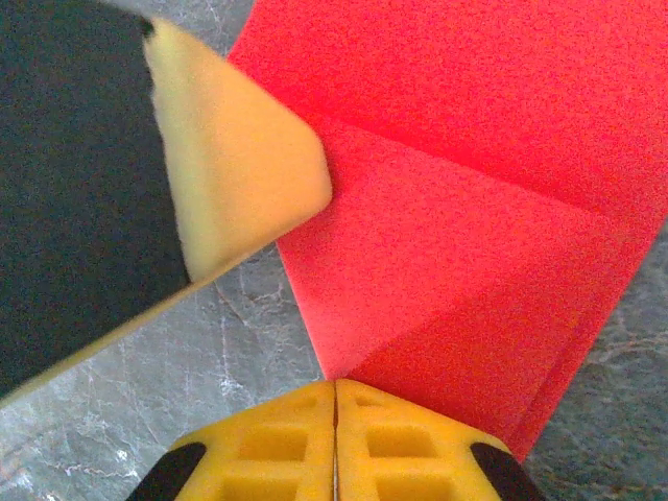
How far into the scene is the paper plane at (470, 209), counting from the camera? Use a full sentence. Answer: Looking through the camera, the paper plane at (470, 209) is about 0.074 m away.
Estimate the distance from the camera to the surface at (409, 286). Use a full sentence. Answer: The surface at (409, 286) appears at a camera distance of 0.081 m.
For this image, determine the depth of the surface at (650, 22). Use a full sentence. Answer: From the lens, the surface at (650, 22) is about 0.061 m away.
Which sits in front relative to the camera, the surface at (534, 476) or the surface at (252, 404)? Use a full sentence. Answer: Out of the surface at (534, 476) and the surface at (252, 404), closest to the camera is the surface at (534, 476).
how far away is the surface at (428, 401) from the camera in this shot
Use a full sentence. Answer: The surface at (428, 401) has a depth from the camera of 0.080 m.
